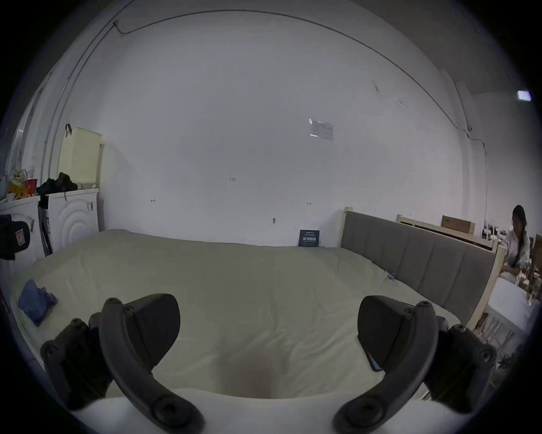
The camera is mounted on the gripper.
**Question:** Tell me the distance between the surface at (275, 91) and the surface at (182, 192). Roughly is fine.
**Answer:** around 43 inches

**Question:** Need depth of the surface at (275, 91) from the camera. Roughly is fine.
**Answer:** around 42 inches

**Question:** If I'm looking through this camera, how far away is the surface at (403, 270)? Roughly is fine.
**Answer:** around 24 inches

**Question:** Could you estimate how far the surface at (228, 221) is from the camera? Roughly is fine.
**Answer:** around 46 inches

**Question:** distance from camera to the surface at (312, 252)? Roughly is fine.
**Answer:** around 43 inches

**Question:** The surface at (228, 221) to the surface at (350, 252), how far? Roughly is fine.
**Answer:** around 37 inches

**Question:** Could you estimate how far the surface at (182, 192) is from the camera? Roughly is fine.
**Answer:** around 43 inches

